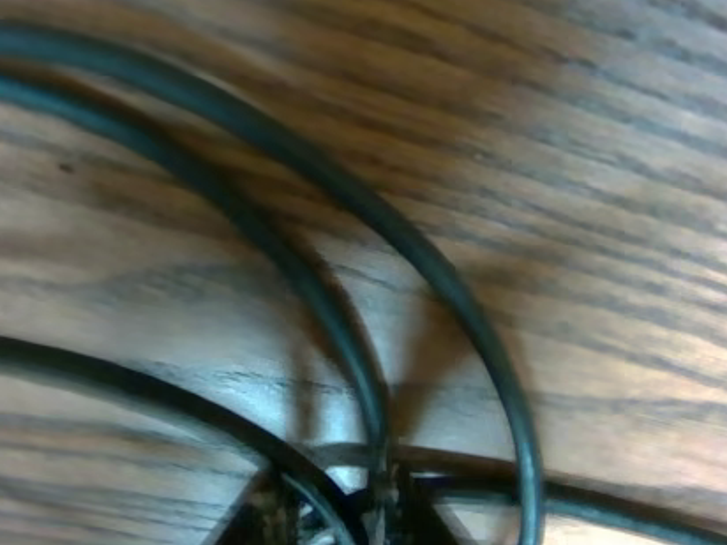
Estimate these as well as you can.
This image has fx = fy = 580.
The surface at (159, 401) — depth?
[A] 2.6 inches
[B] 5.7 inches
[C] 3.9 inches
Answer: C
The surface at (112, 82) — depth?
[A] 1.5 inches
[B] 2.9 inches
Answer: B
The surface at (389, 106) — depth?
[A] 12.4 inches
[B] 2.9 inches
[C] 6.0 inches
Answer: B
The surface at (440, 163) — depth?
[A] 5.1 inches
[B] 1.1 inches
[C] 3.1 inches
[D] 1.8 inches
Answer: C
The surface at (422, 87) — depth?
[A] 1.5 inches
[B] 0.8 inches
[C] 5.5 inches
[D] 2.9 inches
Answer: D
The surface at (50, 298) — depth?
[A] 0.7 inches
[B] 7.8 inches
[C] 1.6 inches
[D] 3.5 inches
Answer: D
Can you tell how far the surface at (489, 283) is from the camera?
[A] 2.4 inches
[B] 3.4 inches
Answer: B
